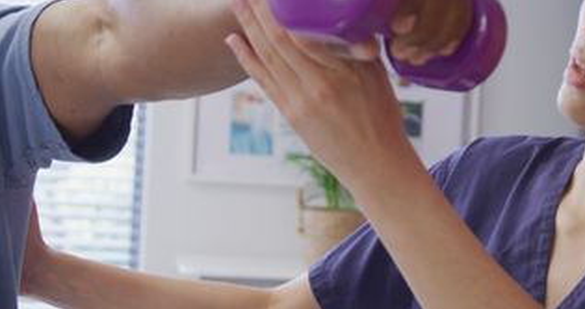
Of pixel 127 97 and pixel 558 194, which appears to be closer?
pixel 127 97

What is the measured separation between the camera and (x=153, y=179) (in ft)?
12.2

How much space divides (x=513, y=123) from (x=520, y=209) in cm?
251

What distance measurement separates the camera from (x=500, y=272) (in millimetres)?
993

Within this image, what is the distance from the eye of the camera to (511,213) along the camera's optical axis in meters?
1.39

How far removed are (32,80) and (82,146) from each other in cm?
6

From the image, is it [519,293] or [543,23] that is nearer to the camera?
[519,293]

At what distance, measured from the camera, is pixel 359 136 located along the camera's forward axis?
887mm

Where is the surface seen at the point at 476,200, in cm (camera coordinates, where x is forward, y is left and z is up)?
(141, -22, -5)

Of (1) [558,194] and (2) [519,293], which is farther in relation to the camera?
(1) [558,194]

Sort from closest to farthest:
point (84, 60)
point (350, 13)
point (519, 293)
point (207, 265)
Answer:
1. point (350, 13)
2. point (84, 60)
3. point (519, 293)
4. point (207, 265)

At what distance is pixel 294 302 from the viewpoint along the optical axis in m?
1.49

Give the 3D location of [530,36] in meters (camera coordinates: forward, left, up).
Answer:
(3.82, -0.76, 0.38)

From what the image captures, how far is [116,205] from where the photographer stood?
12.9 ft

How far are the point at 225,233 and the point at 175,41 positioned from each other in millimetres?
2972

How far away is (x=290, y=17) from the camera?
0.70 meters

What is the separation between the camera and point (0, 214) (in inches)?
35.3

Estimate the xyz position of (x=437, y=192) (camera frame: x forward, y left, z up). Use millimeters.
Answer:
(951, -115, -30)

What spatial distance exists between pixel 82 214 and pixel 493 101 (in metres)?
1.37

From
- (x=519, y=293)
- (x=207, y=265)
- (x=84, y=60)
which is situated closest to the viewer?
(x=84, y=60)

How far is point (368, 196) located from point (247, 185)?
2817 mm

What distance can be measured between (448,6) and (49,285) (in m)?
0.79

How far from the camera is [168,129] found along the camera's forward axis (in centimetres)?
372
